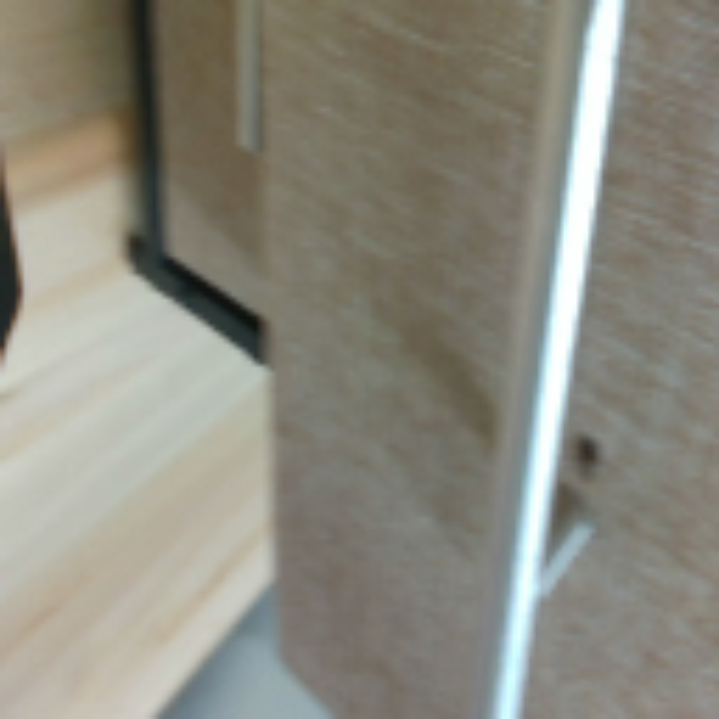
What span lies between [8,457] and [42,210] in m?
0.104

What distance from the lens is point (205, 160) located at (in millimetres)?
348

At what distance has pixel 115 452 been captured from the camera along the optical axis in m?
0.440

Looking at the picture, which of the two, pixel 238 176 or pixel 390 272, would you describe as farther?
pixel 238 176

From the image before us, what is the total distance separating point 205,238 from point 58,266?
0.081 m

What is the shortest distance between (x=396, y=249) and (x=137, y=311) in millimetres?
238

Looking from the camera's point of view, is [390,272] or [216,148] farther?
[216,148]

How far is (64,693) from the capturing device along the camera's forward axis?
1.521ft

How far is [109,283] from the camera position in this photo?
0.402 m

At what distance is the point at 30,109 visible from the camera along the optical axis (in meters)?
0.339

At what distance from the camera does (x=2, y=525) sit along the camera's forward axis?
39.2 centimetres

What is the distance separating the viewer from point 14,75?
1.076ft

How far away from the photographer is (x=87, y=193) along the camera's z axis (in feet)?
1.231

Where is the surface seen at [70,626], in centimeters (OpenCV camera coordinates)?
(-18.7, 13.0, 45.2)

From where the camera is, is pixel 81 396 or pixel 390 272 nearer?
pixel 390 272

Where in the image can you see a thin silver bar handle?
(553, 339)

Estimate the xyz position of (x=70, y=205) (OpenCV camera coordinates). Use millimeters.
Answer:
(-153, -60, 369)

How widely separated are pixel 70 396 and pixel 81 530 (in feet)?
0.241
